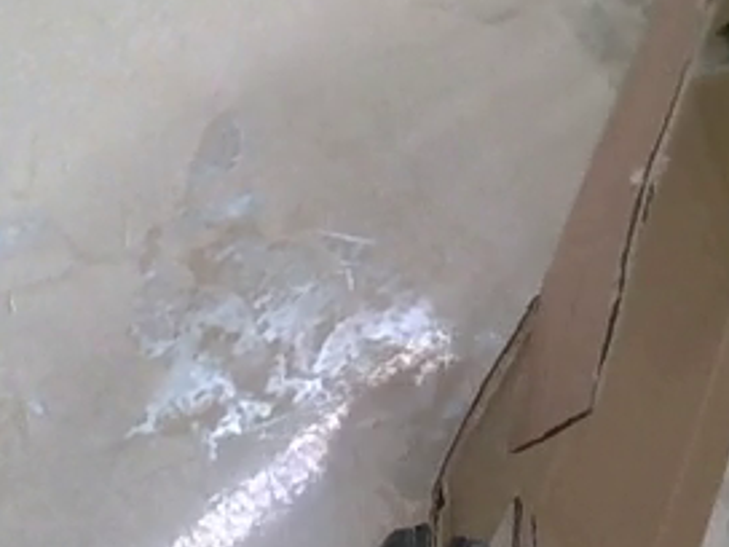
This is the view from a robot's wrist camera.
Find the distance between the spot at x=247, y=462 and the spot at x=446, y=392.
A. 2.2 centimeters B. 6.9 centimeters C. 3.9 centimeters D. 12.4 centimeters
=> B. 6.9 centimeters
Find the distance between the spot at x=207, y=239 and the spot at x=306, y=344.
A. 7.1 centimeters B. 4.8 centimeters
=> B. 4.8 centimeters
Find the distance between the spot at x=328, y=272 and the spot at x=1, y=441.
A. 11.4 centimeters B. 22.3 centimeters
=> A. 11.4 centimeters
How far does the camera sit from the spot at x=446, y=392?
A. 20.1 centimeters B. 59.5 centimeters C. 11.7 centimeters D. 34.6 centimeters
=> D. 34.6 centimeters
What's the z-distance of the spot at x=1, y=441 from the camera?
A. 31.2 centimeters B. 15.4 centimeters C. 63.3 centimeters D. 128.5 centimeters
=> A. 31.2 centimeters
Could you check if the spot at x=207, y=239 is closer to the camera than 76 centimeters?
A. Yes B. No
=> A. Yes
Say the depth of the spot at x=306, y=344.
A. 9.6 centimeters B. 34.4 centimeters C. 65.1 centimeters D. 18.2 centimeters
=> B. 34.4 centimeters
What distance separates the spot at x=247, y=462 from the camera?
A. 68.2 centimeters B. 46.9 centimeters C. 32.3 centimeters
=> C. 32.3 centimeters
